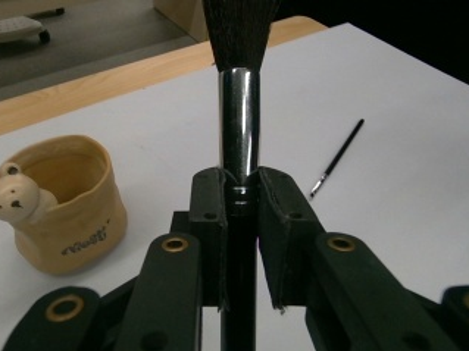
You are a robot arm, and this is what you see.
Scanning this image right to left, as in Arabic, would you reach the bear cup before or after the centre?
after
Does moving the bear cup to the image centre require decreasing its x-coordinate?
no
